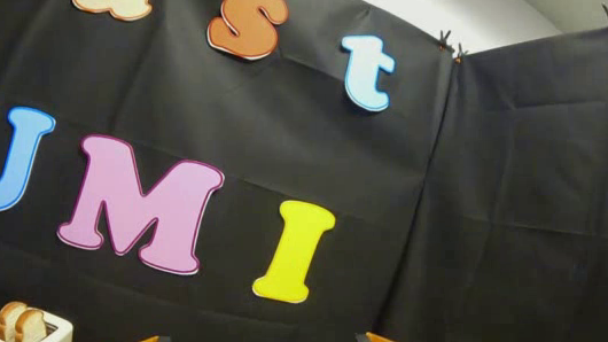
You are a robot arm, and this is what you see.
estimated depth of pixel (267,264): 36 inches.
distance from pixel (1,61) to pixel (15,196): 16 inches.
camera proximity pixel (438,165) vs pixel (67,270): Pixel (67,270).
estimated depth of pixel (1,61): 26 inches.
